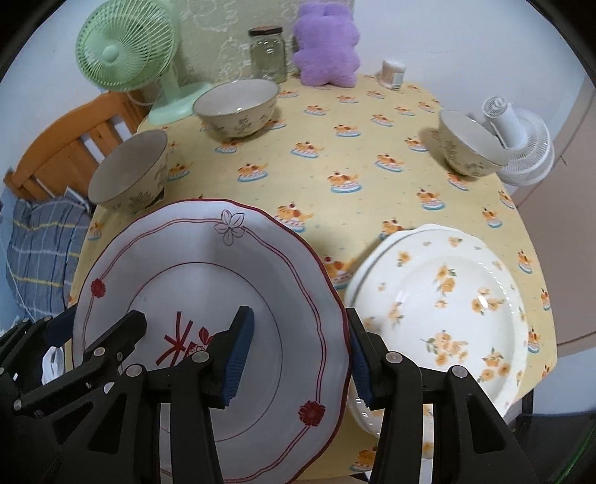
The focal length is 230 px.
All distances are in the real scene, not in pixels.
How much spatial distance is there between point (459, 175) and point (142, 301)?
0.414 metres

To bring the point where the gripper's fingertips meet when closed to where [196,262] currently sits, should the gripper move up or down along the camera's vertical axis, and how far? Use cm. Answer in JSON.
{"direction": "up", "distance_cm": 3.2}

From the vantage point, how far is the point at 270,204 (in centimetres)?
25.0

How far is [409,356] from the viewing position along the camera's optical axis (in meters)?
0.158

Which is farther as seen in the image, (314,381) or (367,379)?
(314,381)

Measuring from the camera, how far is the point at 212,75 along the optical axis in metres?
0.415

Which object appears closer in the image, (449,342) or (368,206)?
(449,342)

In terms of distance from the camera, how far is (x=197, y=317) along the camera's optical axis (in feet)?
0.404

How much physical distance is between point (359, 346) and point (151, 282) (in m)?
0.131

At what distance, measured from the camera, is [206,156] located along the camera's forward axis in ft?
0.964

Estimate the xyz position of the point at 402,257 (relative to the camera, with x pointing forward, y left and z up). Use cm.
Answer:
(17.4, -8.7, -0.2)

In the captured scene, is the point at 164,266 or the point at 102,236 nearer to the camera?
the point at 164,266

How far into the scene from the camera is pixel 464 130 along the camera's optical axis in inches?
10.02

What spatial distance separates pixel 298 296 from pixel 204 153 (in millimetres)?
290

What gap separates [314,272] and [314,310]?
0.017 meters

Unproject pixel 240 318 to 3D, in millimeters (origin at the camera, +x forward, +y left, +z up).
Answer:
(104, 27, -30)

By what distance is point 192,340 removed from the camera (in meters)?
0.119

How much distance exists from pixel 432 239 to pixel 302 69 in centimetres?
42.6

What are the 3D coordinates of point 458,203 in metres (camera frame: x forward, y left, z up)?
(0.249, -0.221, 0.071)

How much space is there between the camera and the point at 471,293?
173 millimetres

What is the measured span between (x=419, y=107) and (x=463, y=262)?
388 mm

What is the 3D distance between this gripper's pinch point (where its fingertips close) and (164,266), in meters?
0.091

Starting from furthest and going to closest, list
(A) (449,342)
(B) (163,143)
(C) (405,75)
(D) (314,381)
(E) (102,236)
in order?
(C) (405,75)
(E) (102,236)
(B) (163,143)
(A) (449,342)
(D) (314,381)

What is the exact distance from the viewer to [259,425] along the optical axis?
0.322 feet

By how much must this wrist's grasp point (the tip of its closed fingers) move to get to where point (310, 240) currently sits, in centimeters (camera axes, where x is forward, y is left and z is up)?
(10.1, -1.3, 5.2)

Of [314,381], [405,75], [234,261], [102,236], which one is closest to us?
[314,381]

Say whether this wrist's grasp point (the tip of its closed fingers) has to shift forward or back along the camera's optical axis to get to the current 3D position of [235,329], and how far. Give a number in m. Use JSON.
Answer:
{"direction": "back", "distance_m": 0.034}
